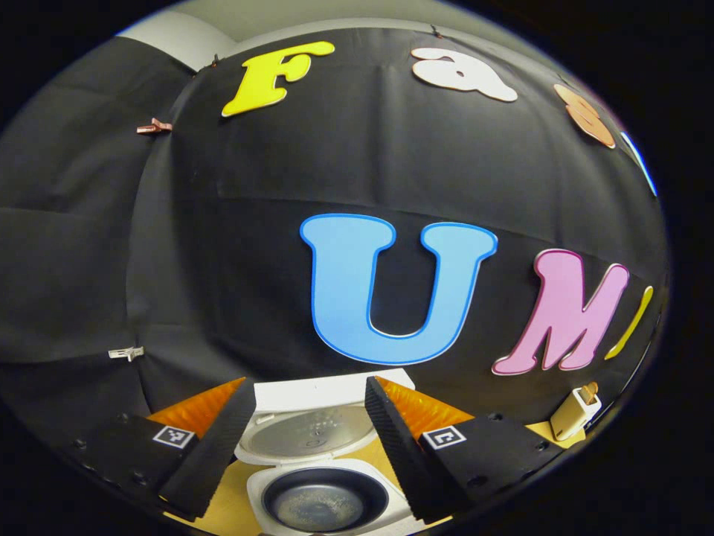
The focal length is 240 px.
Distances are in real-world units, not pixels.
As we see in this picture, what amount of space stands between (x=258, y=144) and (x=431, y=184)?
1.114 feet

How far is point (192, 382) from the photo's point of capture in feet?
1.593

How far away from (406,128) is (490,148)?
0.494ft

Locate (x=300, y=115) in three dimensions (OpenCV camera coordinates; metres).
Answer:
(-0.093, -0.342, 0.368)

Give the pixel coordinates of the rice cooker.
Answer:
(319,488)

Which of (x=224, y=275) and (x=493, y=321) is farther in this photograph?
(x=224, y=275)

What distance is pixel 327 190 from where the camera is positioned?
0.383 meters

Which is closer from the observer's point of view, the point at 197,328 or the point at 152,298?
the point at 152,298

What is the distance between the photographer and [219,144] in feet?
1.339

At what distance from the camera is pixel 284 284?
438mm

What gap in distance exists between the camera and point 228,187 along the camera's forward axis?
1.375 ft

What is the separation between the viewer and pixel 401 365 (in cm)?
42.6

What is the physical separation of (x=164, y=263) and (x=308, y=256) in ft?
1.276

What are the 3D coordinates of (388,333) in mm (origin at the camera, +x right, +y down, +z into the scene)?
(61, 133, 418)

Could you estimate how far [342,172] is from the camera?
1.223 ft

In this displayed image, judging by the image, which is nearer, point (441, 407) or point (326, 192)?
point (441, 407)

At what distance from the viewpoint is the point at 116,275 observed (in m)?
0.352

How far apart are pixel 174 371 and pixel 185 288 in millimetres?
282
